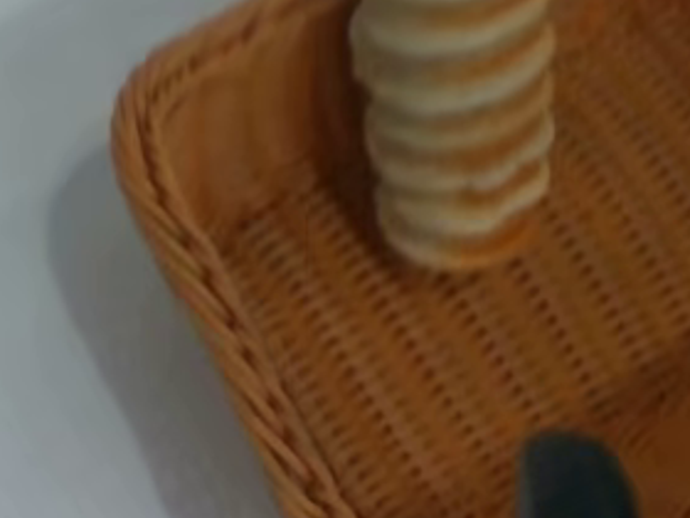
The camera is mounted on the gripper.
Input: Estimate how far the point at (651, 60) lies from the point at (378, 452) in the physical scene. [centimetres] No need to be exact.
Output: 17
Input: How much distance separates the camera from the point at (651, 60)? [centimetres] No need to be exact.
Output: 51
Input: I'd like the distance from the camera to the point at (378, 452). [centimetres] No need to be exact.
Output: 44
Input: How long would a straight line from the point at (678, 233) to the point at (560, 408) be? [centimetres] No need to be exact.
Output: 7
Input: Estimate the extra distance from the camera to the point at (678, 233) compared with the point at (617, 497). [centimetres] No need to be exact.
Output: 37
